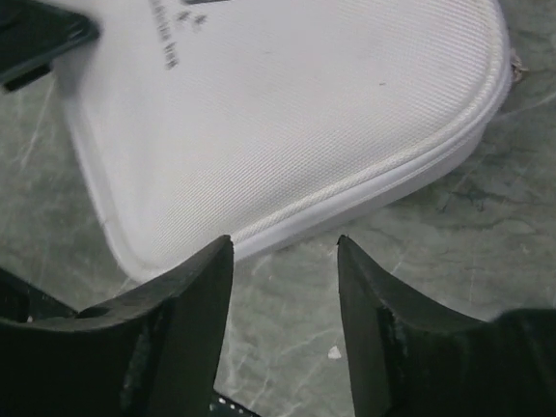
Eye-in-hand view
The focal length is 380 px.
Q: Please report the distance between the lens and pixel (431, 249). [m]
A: 0.228 metres.
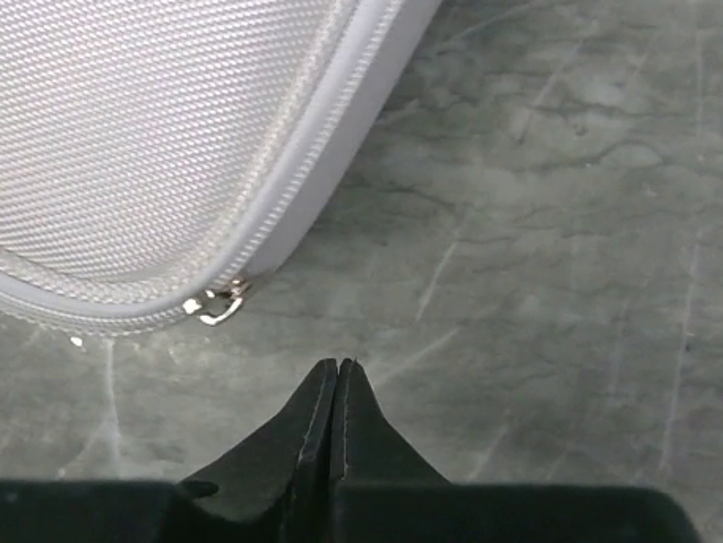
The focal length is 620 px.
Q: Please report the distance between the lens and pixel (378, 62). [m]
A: 0.127 metres.
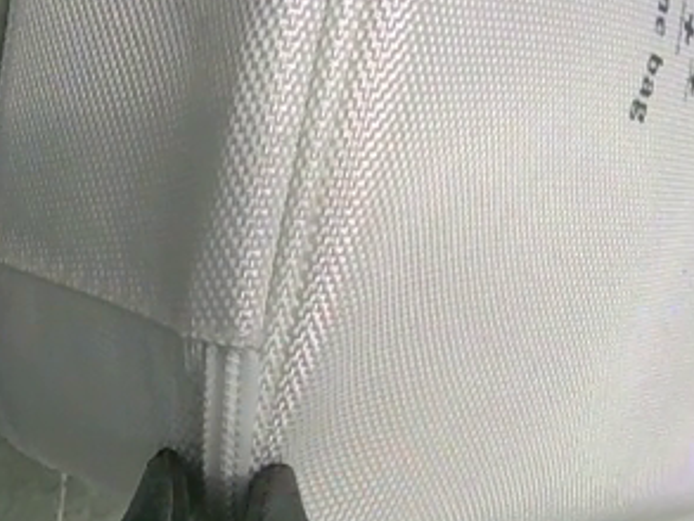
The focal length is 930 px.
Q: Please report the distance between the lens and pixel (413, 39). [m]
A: 0.146 metres.
